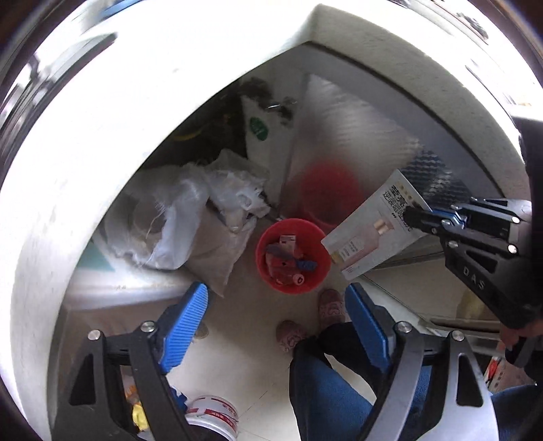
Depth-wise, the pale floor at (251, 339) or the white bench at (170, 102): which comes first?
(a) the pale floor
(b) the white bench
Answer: (b) the white bench
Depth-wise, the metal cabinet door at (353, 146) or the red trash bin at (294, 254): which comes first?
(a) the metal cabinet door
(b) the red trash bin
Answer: (a) the metal cabinet door
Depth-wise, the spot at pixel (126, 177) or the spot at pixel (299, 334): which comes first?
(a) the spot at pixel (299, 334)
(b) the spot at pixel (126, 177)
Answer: (b) the spot at pixel (126, 177)
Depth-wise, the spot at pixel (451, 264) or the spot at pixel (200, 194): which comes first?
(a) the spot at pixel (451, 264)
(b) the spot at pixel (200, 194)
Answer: (a) the spot at pixel (451, 264)
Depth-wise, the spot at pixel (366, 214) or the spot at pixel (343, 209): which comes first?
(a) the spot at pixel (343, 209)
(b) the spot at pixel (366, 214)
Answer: (b) the spot at pixel (366, 214)
